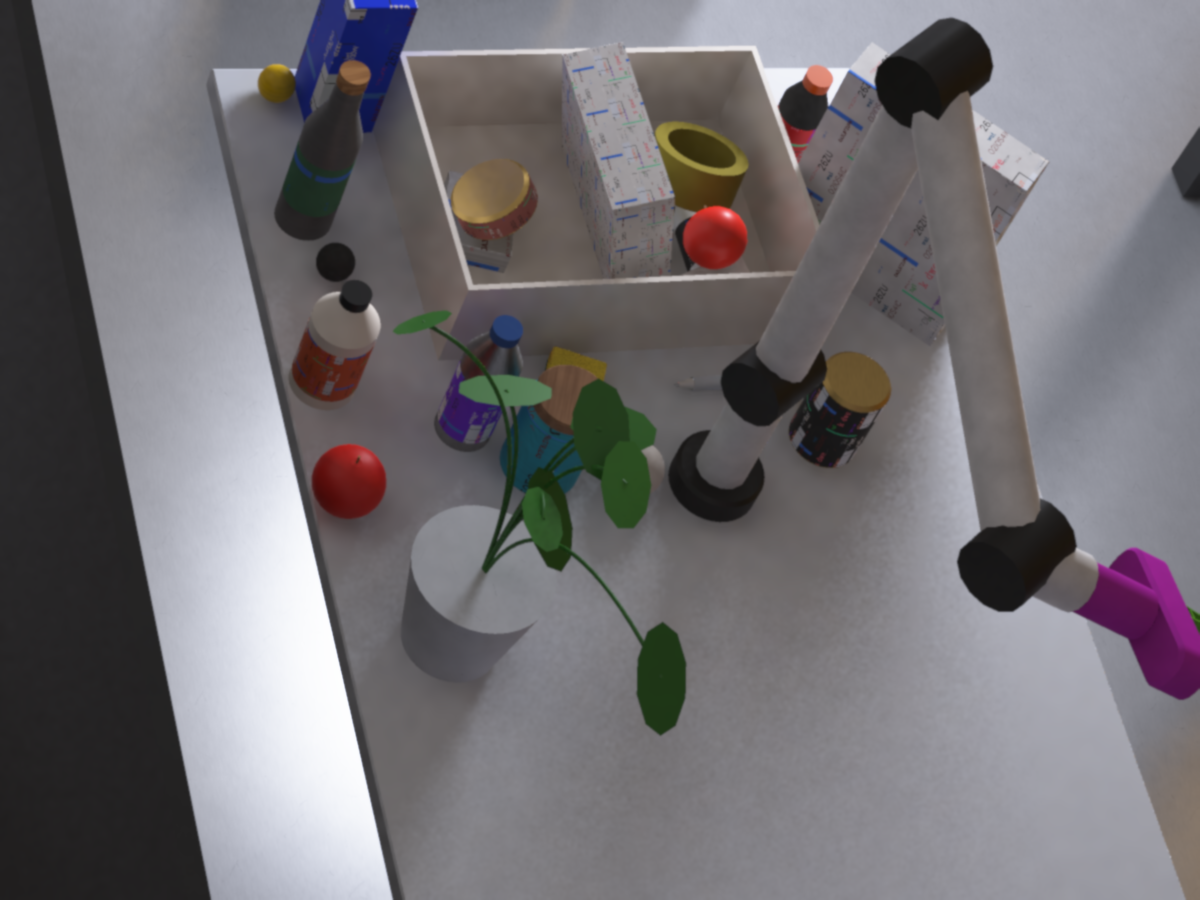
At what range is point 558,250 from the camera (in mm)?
3587

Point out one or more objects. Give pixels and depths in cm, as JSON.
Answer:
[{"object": "can", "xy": [494, 199], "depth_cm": 348.6}, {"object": "bottle", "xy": [335, 347], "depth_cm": 330.7}]

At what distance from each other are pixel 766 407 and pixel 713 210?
0.298m

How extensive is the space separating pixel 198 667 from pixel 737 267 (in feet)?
3.425

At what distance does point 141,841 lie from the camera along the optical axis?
2.991 meters

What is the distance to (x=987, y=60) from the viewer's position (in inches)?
117.03

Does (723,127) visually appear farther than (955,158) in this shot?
Yes

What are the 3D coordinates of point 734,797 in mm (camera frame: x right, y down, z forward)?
(127, 329, 3275)

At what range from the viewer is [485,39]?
496.3 cm

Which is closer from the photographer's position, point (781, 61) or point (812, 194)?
point (812, 194)

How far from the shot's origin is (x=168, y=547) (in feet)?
14.192

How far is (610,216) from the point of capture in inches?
135.89

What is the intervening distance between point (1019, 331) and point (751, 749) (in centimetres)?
175.7

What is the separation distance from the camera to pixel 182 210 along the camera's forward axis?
15.192ft

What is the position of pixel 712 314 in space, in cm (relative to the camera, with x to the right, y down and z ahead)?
(11.5, -13.8, 352.6)

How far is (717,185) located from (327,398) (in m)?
0.489

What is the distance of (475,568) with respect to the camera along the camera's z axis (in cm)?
318.2

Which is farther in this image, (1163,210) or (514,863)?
(1163,210)
